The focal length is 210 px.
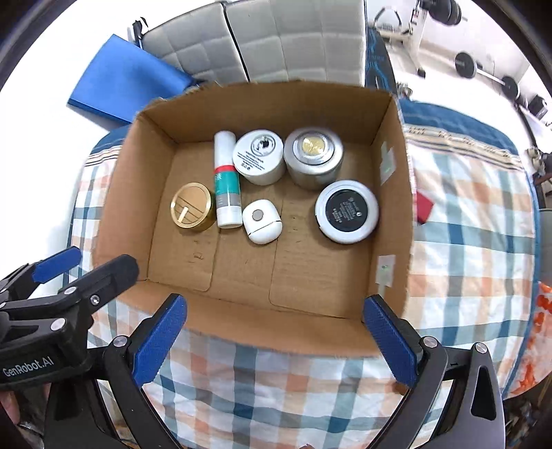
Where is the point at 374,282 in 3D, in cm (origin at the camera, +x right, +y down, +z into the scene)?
(11.1, 5.2, 21.4)

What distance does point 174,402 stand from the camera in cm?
25.5

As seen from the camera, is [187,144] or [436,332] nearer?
[436,332]

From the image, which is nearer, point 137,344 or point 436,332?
point 137,344

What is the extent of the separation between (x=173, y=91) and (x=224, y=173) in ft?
2.168

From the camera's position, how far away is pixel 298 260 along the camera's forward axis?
25.8 cm

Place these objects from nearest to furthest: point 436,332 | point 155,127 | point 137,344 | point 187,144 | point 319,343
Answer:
point 137,344 → point 319,343 → point 436,332 → point 155,127 → point 187,144

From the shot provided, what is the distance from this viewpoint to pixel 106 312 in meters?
0.309

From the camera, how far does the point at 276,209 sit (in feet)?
0.897

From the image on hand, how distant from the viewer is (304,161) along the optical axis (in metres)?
0.217

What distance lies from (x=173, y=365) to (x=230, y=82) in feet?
2.990

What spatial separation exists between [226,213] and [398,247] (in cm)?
19.6

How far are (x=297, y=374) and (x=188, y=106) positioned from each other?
379 millimetres

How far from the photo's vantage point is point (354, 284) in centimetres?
23.9

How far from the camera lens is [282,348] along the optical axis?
0.144m

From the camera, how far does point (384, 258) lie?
0.644 feet

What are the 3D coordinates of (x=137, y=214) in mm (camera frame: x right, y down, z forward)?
(-200, -30, 262)
